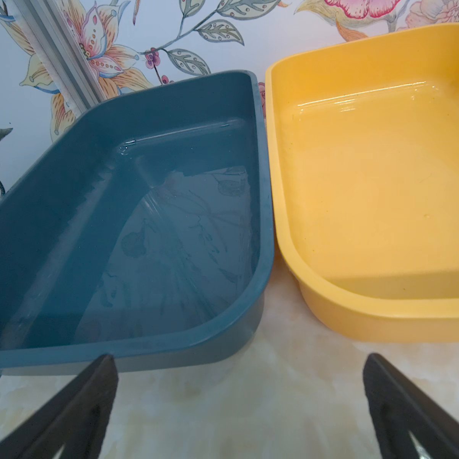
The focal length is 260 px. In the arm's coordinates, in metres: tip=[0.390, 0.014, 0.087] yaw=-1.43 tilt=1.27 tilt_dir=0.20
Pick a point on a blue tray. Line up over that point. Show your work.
Blue tray: pixel (118, 259)
Where the gripper would land: (268, 419)
Gap right in the picture ~ -0.139 m
Gap up in the picture ~ 0.128 m
Picture right, in the arm's axes = (cos(yaw), sin(yaw)) = (cos(-1.43), sin(-1.43)) = (0.140, -0.990)
Picture up, in the arm's axes = (-sin(yaw), cos(yaw)) = (0.990, 0.140)
Move = gap right * picture right + gap up * picture up = -0.139 * (0.140, -0.990) + 0.128 * (0.990, 0.140) = (0.107, 0.156) m
New position = tip + move = (0.390, 0.014) + (0.107, 0.156) = (0.497, 0.170) m
Distance to move = sqrt(0.107**2 + 0.156**2) = 0.189 m
Lined up before moving (within 0.02 m)? 0.189 >= 0.02, so no
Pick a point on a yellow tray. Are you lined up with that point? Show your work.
Yellow tray: pixel (439, 132)
Where the gripper would land: (268, 419)
Gap right in the picture ~ 0.208 m
Gap up in the picture ~ 0.232 m
Picture right, in the arm's axes = (cos(yaw), sin(yaw)) = (cos(-1.43), sin(-1.43)) = (0.140, -0.990)
Picture up, in the arm's axes = (-sin(yaw), cos(yaw)) = (0.990, 0.140)
Move = gap right * picture right + gap up * picture up = 0.208 * (0.140, -0.990) + 0.232 * (0.990, 0.140) = (0.259, -0.173) m
New position = tip + move = (0.390, 0.014) + (0.259, -0.173) = (0.649, -0.159) m
Distance to move = sqrt(0.259**2 + (-0.173)**2) = 0.311 m
Lined up (within 0.02 m)? 0.311 >= 0.02, so no
